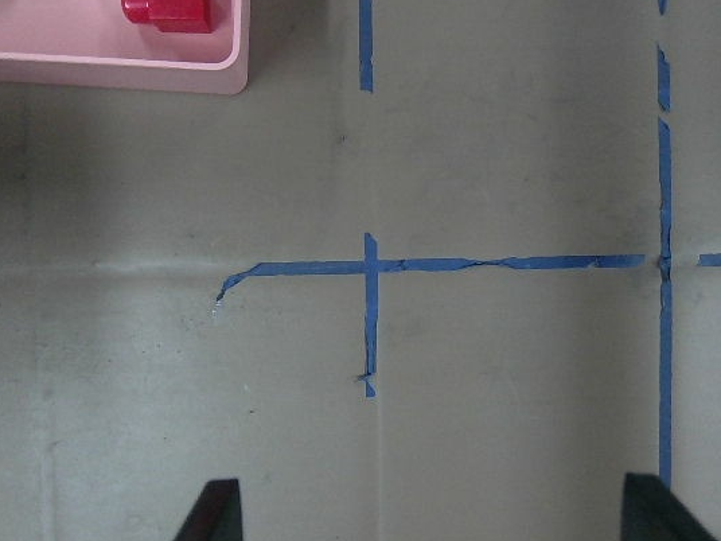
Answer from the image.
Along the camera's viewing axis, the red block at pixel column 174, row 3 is 440 mm out.
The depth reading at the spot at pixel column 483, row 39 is 482 mm.
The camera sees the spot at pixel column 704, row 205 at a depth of 496 mm.
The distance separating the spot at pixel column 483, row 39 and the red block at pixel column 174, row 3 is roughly 230 mm.
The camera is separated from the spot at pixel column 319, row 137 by 480 mm.
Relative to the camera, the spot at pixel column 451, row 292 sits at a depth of 489 mm.
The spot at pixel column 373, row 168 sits 483 mm from the camera.
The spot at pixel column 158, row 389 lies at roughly 482 mm from the camera.
